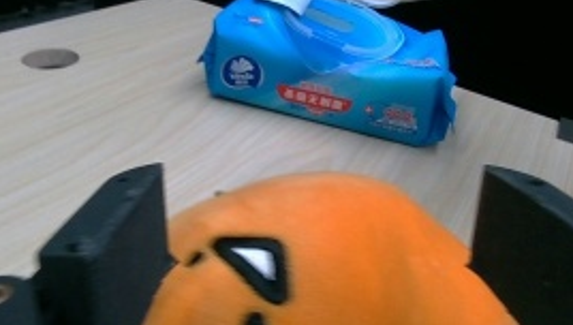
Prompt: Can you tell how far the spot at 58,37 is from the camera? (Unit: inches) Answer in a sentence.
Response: The spot at 58,37 sits 18.6 inches from the camera.

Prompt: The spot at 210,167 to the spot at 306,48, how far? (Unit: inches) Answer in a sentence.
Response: distance from the spot at 210,167 to the spot at 306,48 is roughly 4.8 inches

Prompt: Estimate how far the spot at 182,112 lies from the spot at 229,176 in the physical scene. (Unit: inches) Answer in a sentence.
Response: The Euclidean distance from the spot at 229,176 to the spot at 182,112 measures 3.7 inches.

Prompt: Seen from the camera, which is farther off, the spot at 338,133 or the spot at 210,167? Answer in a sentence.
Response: Of the spot at 338,133 and the spot at 210,167, the one sitting further away is the spot at 338,133.

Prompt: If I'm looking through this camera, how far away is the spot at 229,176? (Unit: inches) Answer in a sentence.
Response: As far as I can tell, the spot at 229,176 is 12.4 inches from the camera.

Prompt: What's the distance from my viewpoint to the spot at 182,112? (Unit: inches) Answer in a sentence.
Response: Seen from the camera, the spot at 182,112 lies at a depth of 14.9 inches.

